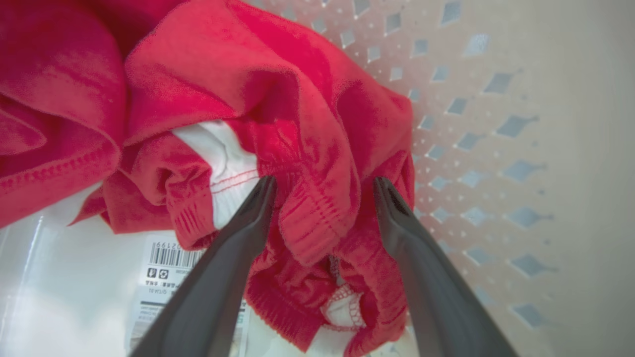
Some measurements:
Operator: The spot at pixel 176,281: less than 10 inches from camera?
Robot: Yep.
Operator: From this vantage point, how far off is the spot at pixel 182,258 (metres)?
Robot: About 0.158 metres.
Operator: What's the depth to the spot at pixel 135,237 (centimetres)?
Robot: About 15.5 centimetres.
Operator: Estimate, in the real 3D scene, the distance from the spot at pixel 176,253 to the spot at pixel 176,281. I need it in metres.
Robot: About 0.018 metres.
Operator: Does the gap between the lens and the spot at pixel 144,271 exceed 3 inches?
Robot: Yep.
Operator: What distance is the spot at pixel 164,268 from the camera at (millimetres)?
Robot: About 154 millimetres.
